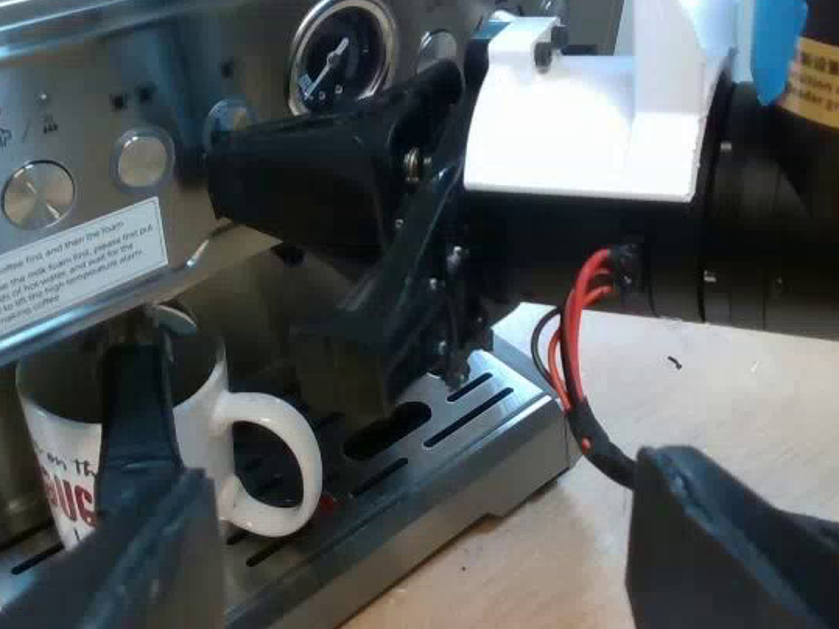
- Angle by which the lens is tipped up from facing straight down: 51°
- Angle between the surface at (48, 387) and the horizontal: 9°
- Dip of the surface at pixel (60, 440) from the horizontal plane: 86°
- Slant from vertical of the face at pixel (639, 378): 90°
